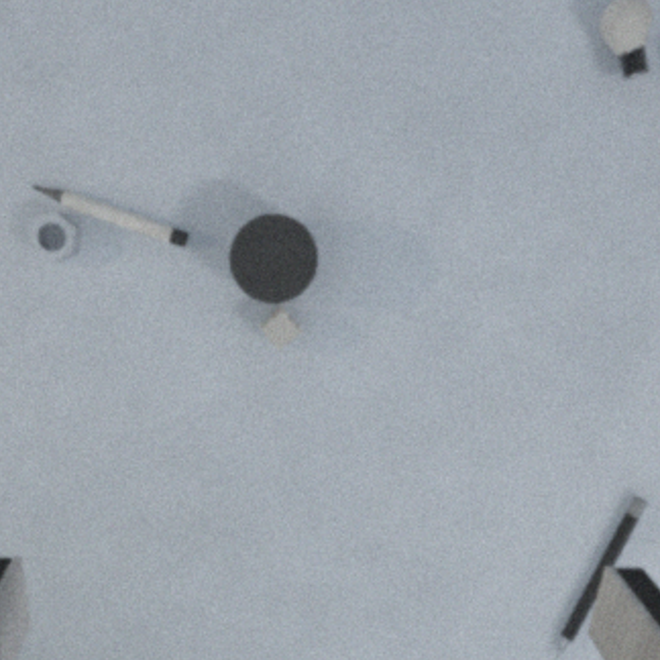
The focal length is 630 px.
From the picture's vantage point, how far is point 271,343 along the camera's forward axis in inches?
15.01

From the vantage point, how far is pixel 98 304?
0.367 m

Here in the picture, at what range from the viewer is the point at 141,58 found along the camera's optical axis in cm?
35.6

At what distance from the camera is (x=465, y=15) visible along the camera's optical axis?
374 mm

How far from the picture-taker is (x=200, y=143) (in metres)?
0.364

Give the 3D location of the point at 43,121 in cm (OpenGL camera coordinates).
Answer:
(-16.7, 12.1, -35.3)

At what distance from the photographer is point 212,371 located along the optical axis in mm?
379

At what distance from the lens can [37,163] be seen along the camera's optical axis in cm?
35.5

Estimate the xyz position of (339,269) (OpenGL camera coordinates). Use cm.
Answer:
(0.3, 3.6, -38.1)

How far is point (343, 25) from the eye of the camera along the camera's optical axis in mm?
367
